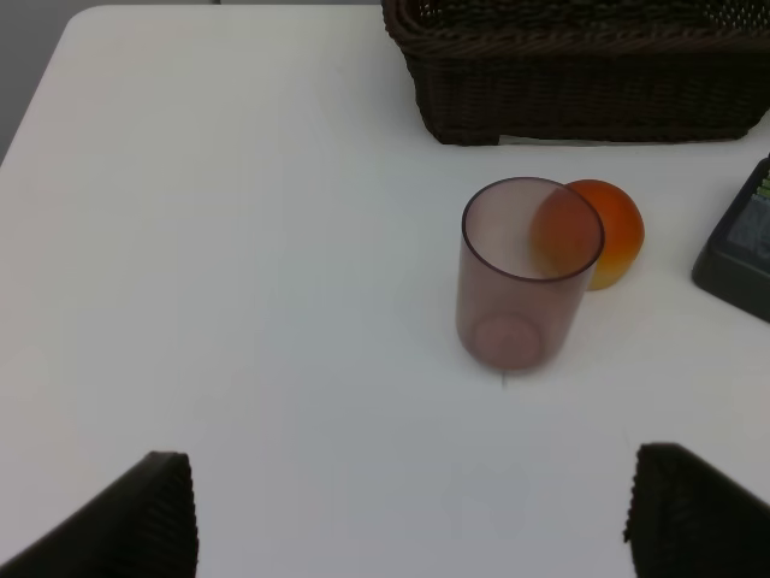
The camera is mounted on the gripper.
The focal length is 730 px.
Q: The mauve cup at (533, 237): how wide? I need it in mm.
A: 64 mm wide.
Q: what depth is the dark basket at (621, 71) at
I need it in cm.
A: Close to 46.2 cm.
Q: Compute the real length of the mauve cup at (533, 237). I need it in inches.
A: Roughly 4.2 in.
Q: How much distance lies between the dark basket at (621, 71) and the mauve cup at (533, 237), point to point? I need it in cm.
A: 13.7 cm or so.
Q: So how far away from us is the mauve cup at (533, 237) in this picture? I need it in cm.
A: I'd say 40.7 cm.
